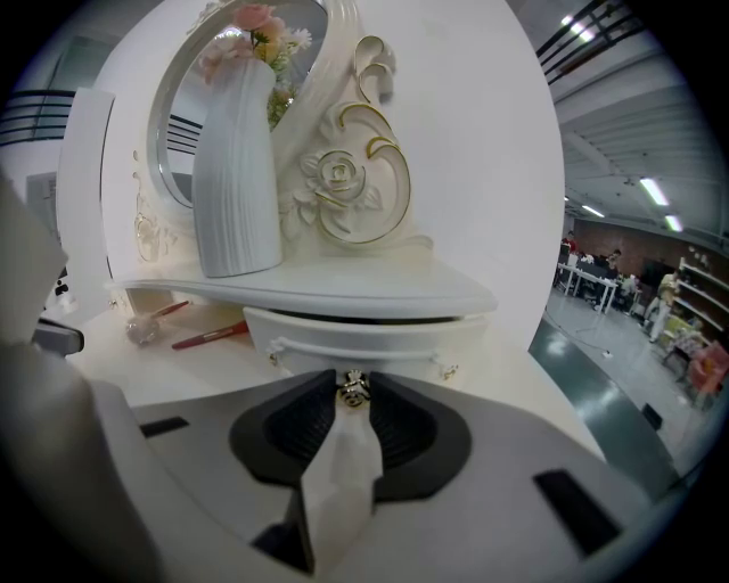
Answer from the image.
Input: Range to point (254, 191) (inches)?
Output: 5.2 in or so.
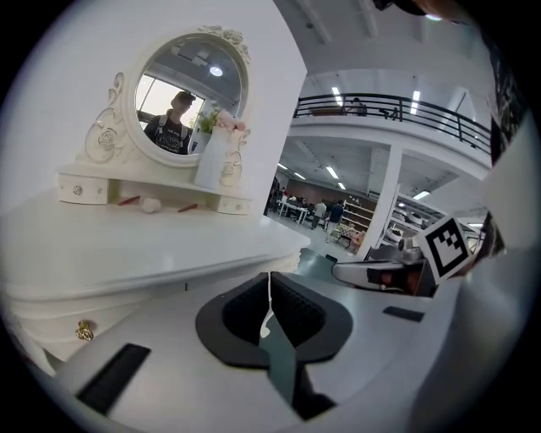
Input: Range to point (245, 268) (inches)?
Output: 10.9 in or so.
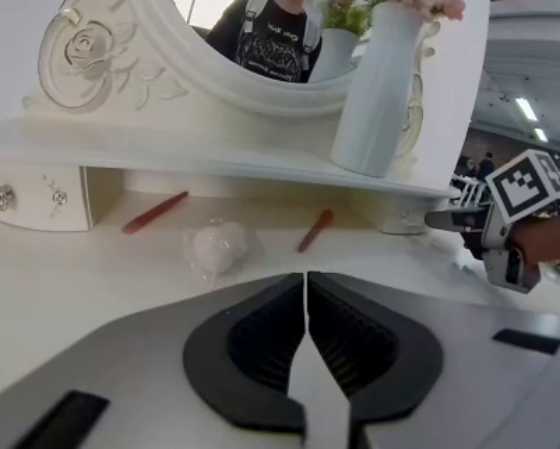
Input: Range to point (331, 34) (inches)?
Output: 10.6 in or so.
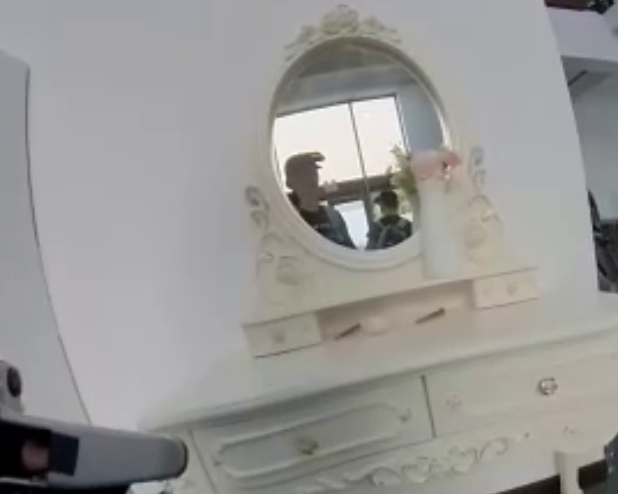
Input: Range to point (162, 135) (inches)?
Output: 39.7 in or so.
